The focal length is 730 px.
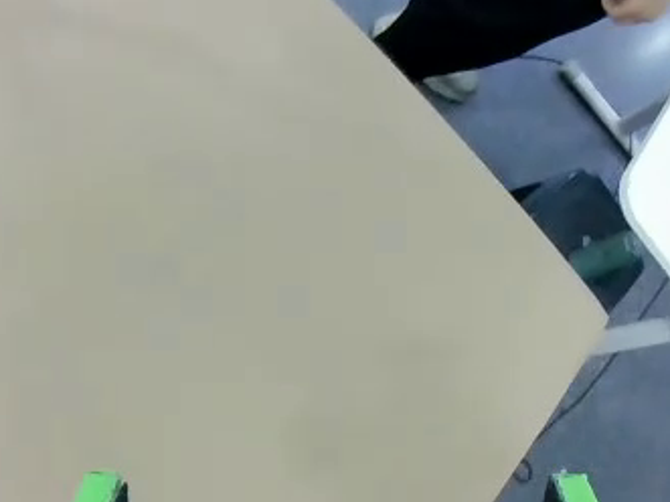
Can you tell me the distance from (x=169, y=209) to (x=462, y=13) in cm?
84.5

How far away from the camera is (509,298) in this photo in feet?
2.395

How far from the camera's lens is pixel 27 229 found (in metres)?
0.558

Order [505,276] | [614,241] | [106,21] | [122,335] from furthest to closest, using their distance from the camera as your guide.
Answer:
[614,241]
[505,276]
[106,21]
[122,335]

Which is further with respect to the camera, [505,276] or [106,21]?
[505,276]

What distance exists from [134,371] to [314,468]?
174 mm

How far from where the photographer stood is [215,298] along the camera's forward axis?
608mm

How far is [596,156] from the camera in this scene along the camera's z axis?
2084mm

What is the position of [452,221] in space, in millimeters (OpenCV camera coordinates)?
(116, -30, 723)

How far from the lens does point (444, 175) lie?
73.4 cm

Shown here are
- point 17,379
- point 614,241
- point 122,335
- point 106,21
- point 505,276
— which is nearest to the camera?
point 17,379

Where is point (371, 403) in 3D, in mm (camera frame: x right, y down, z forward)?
(33, 135, 642)

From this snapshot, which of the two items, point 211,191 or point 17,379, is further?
point 211,191

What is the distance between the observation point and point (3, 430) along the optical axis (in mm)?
515

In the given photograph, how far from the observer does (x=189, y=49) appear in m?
0.652

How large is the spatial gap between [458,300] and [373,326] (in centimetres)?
9.8

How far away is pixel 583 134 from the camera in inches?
82.16

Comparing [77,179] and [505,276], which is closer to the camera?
[77,179]

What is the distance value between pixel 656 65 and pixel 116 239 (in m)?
2.264

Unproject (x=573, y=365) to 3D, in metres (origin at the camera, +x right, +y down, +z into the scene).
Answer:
(0.254, 0.119, 0.744)

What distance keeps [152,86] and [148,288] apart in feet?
0.601

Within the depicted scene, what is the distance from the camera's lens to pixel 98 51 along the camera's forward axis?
2.023 ft

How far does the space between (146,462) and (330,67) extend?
409mm
